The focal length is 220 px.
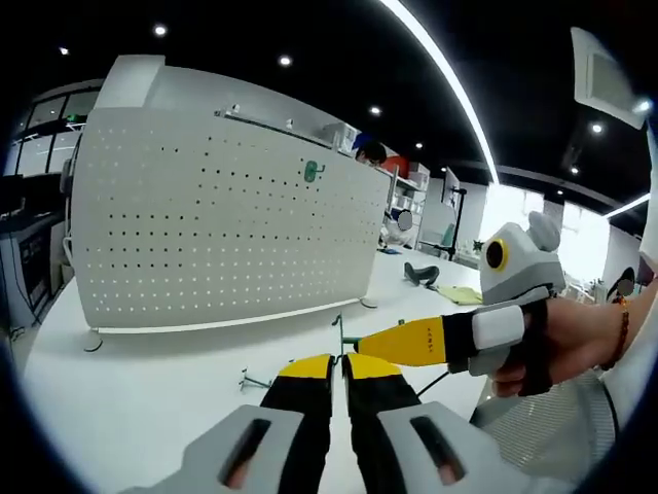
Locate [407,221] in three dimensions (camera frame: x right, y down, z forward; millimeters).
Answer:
(1037, -432, 2956)

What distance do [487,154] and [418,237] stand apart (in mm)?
2461

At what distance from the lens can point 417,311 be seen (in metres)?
0.619

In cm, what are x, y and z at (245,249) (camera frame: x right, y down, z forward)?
(-16.0, -0.5, 36.6)

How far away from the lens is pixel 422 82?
2.156 metres

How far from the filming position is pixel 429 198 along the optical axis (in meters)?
5.226

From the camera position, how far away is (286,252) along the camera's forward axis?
426 millimetres

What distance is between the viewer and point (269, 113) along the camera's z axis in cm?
248.6

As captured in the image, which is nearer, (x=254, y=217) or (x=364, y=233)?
(x=254, y=217)

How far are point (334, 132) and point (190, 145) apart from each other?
3.048 meters

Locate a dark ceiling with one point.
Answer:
[339, 62]

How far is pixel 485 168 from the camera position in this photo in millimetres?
3983

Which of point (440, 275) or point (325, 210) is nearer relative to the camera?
point (325, 210)

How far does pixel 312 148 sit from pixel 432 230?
5.137m

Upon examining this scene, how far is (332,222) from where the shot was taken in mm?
486

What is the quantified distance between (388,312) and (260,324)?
348 millimetres

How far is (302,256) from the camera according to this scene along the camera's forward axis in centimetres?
45.7

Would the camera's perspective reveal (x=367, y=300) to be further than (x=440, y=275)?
No

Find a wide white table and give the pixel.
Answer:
[154, 391]
